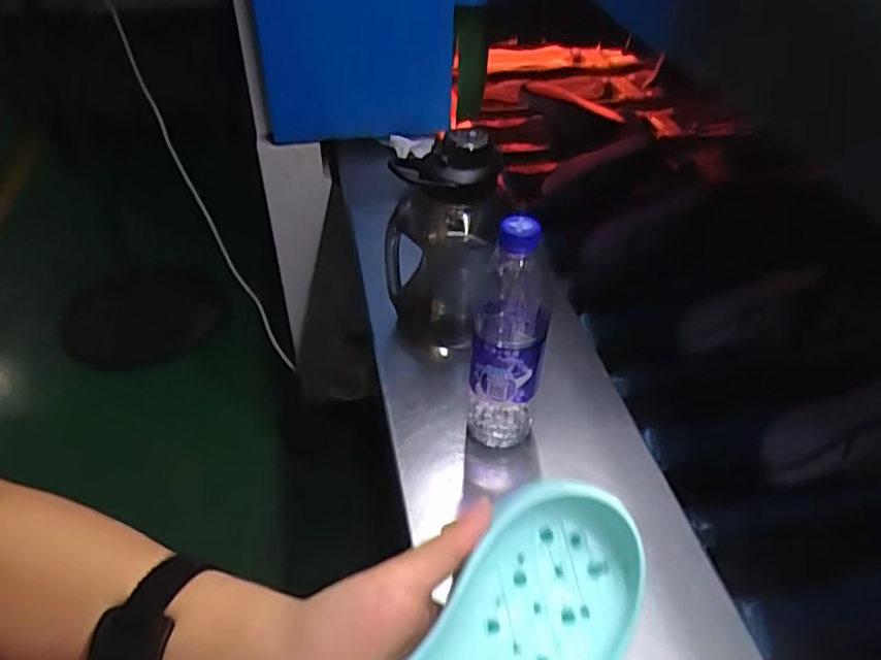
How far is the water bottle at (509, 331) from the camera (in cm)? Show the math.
Edge pixels: (530, 216), (491, 447)
Physical span ≈ 20.1 cm
Span in pixels = sqrt((530 - 491)^2 + (447 - 216)^2) = 234 px
Focal length ≈ 660 px
Distance from the camera = focal length * physical span / span in pixels = 660 * 20.1 / 234 = 56.7 cm
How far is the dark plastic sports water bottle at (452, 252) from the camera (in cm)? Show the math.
Edge pixels: (450, 129), (437, 348)
Physical span ≈ 23.0 cm
Span in pixels = sqrt((450 - 437)^2 + (348 - 129)^2) = 219 px
Distance from the camera = focal length * physical span / span in pixels = 660 * 23.0 / 219 = 69.3 cm
